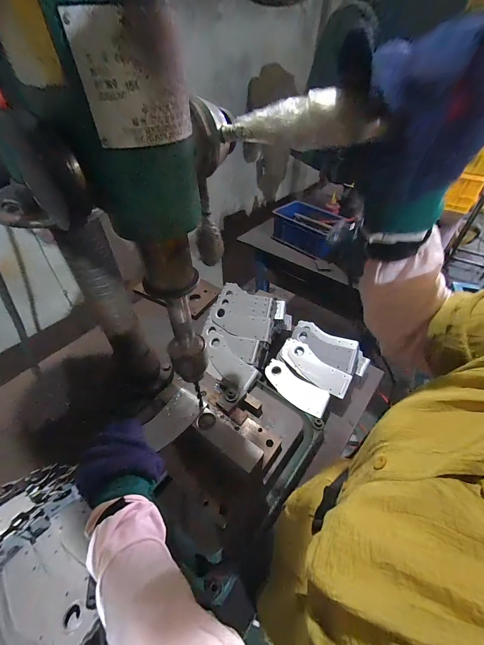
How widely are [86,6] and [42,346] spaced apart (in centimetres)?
130.4

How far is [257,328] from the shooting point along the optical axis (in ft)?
2.288

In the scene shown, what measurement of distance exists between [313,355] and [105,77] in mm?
651

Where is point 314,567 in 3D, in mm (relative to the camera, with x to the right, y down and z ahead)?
(54, 181, 203)

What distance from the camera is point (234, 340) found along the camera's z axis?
70.2cm

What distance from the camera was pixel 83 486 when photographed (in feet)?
1.222

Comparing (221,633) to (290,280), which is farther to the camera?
(290,280)

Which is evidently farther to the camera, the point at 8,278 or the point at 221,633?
the point at 8,278

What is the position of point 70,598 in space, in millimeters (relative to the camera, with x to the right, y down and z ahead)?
(-220, 355, 354)

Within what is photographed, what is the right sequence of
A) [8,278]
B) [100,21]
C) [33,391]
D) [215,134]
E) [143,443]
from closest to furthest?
[100,21], [215,134], [143,443], [33,391], [8,278]

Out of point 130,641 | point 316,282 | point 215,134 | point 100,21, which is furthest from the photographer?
point 316,282

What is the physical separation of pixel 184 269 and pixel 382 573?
275mm

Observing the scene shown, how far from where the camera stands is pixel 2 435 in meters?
0.642

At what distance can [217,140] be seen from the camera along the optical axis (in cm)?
26.9

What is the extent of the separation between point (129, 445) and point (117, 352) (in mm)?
445

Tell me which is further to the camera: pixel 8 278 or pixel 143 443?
pixel 8 278

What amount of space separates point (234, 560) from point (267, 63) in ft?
6.615

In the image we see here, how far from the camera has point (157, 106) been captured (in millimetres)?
170

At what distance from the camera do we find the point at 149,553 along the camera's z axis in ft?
0.879

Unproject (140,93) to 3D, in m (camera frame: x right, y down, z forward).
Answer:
(-0.060, -0.135, 0.162)

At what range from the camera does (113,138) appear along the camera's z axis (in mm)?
175

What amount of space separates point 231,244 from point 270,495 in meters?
1.058

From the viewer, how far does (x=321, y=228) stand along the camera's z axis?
1.149m
